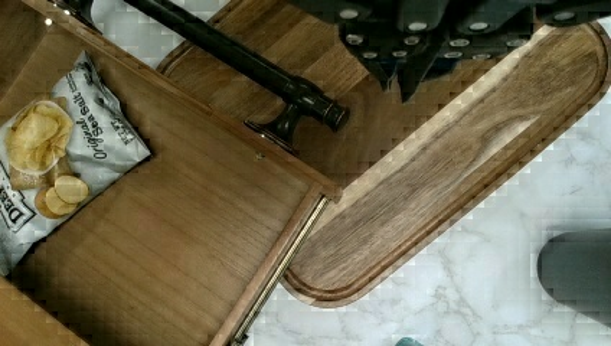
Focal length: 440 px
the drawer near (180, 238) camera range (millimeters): 428
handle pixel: (238, 54)
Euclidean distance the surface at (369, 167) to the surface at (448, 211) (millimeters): 86
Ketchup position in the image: Can't see any Ketchup.
